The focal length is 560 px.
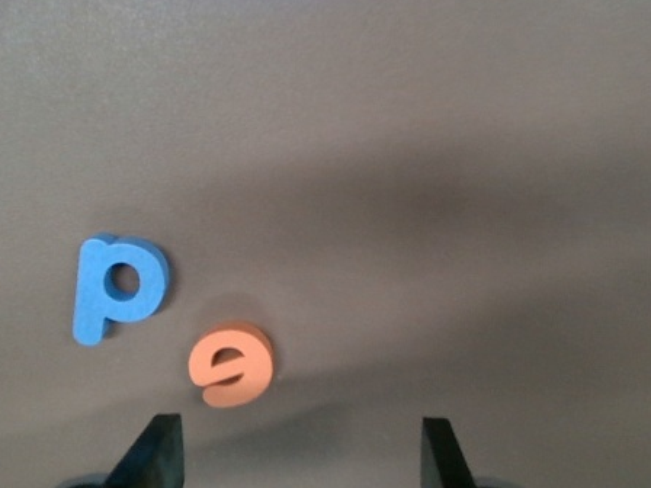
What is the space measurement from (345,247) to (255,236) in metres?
0.028

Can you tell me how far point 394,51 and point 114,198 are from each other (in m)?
0.092

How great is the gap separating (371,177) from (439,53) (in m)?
0.041

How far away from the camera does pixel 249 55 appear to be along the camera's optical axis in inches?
6.24

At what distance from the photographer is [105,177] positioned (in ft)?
0.542

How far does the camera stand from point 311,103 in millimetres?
163

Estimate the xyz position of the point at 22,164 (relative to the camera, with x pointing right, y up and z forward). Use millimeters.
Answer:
(-87, 23, 163)

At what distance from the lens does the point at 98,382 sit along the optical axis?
18.1 cm

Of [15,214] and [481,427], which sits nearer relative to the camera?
[15,214]

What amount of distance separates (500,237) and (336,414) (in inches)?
3.13

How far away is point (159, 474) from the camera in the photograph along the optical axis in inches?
5.43

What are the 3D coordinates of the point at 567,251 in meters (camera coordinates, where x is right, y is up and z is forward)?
(0.078, -0.003, 0.178)

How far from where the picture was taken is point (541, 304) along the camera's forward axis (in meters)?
0.182

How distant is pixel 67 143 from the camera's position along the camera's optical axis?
0.532 ft

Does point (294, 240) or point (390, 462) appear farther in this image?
point (390, 462)

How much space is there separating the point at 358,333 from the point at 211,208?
0.061 metres

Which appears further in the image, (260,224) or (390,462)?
(390,462)

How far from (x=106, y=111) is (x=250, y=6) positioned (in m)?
0.050

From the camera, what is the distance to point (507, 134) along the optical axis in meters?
0.168

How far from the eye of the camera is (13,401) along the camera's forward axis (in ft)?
0.595

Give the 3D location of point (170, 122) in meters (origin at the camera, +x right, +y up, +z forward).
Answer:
(-0.044, 0.035, 0.162)
